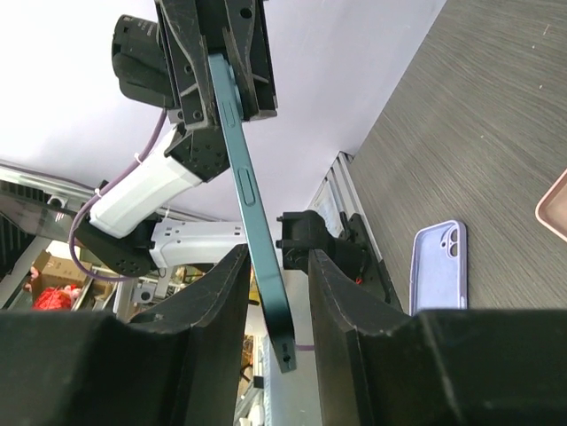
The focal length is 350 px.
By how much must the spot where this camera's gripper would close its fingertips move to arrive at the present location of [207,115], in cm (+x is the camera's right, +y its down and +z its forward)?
(-3.6, -6.7, 2.7)

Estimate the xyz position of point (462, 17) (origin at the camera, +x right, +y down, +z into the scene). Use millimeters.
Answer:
(259, -284, 499)

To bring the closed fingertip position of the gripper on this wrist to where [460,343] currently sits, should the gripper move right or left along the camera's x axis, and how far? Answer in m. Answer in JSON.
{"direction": "right", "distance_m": 0.019}

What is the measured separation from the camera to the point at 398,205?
52.4 cm

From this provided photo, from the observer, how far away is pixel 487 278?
343 millimetres

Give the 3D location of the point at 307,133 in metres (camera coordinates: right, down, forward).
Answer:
(0.050, -0.173, 0.760)

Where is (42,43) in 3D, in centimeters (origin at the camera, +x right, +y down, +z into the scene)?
(-41.8, -29.3, 59.4)

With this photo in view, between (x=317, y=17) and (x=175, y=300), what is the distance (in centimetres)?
64.5

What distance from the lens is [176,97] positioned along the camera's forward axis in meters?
0.245

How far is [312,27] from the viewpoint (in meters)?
0.622

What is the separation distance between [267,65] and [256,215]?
0.150 m

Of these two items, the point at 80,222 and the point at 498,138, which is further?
the point at 80,222

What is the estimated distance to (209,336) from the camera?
0.067 metres

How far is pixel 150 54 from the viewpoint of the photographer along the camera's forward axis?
11.64 inches

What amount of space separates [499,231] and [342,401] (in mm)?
346

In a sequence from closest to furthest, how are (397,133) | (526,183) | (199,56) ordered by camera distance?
1. (199,56)
2. (526,183)
3. (397,133)

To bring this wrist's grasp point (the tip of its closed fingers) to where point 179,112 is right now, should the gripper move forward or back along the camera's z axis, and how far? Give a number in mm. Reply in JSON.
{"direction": "forward", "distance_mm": 93}

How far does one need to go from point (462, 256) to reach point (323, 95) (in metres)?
0.452

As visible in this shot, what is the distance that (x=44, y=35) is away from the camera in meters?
0.587

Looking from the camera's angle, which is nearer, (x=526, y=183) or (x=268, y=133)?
(x=526, y=183)

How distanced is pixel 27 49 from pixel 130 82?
0.450 meters

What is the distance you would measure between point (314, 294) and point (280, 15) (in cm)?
61.8

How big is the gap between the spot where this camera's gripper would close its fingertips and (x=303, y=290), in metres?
0.641

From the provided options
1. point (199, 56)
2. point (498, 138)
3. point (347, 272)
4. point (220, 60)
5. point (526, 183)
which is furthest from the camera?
point (347, 272)

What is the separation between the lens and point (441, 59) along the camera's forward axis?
51.9 cm

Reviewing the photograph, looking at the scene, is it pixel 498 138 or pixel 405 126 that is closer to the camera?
pixel 498 138

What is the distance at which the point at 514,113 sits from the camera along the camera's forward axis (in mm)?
368
